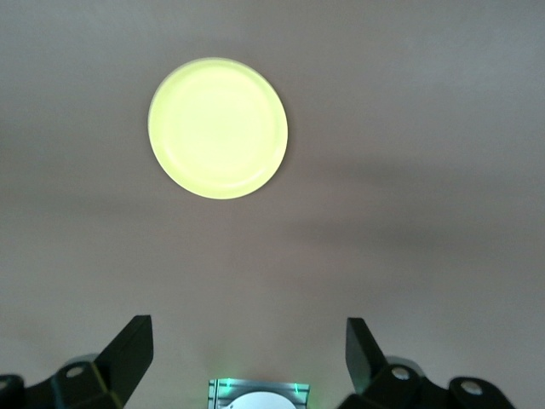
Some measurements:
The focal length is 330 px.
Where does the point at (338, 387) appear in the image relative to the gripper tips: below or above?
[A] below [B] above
[A] below
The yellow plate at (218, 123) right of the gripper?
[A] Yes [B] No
[B] No
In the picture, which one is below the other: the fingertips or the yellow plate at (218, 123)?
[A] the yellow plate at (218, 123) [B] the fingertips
[B] the fingertips
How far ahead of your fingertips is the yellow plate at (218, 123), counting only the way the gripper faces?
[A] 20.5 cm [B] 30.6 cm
[B] 30.6 cm
